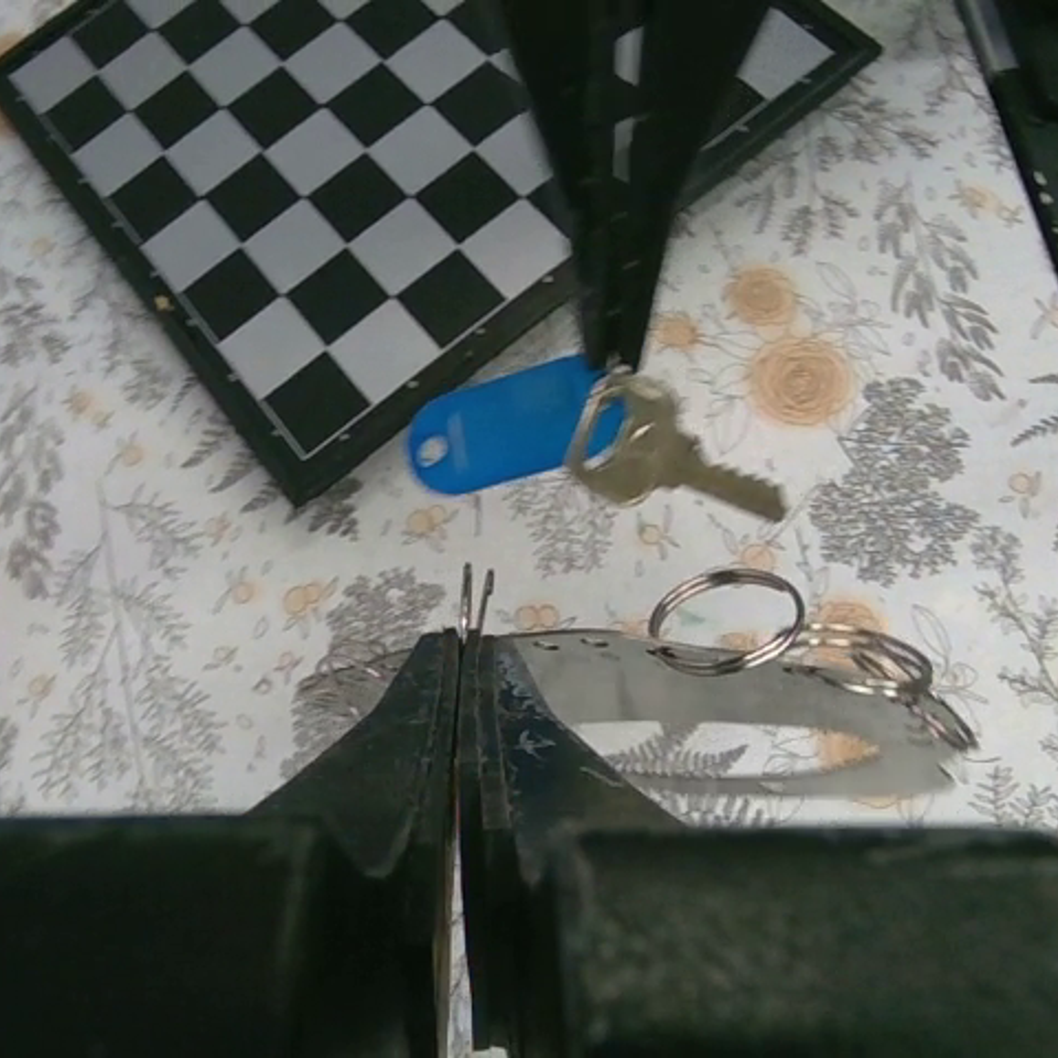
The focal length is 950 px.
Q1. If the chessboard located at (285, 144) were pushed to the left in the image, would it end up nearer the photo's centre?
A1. no

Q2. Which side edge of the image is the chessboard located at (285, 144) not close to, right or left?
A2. right

